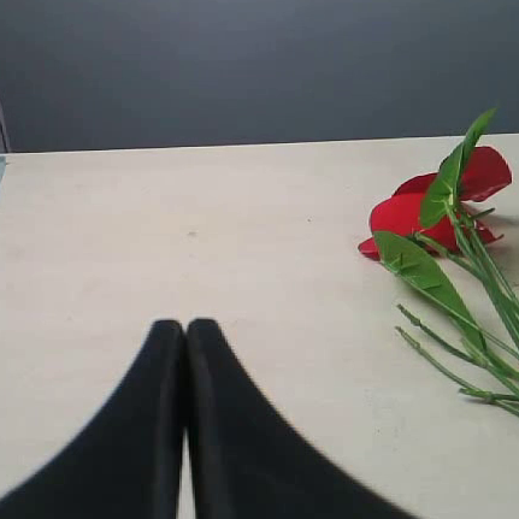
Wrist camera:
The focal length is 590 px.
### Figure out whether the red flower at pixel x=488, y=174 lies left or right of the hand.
Right.

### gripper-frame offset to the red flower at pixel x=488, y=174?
Right: 24.4 cm / down: 6.9 cm / forward: 35.0 cm.

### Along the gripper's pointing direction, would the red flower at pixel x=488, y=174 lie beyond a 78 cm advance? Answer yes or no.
No.

